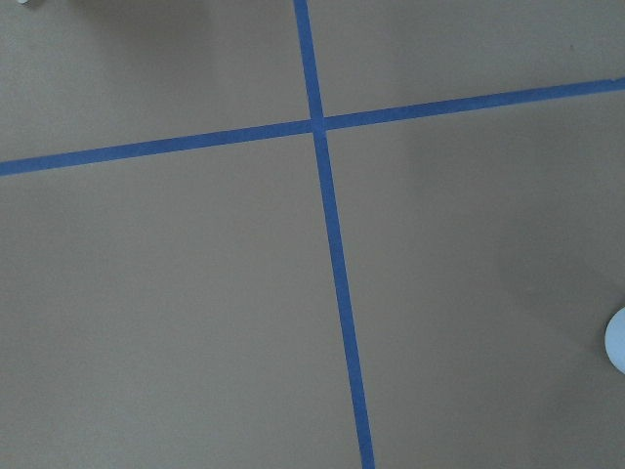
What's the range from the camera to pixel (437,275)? Approximately 35 cm.
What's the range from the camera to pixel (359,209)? Approximately 35 cm.
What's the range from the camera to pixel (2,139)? Approximately 34 cm.
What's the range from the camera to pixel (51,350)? Approximately 34 cm.
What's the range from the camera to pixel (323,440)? Approximately 35 cm.
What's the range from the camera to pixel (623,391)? Approximately 36 cm.
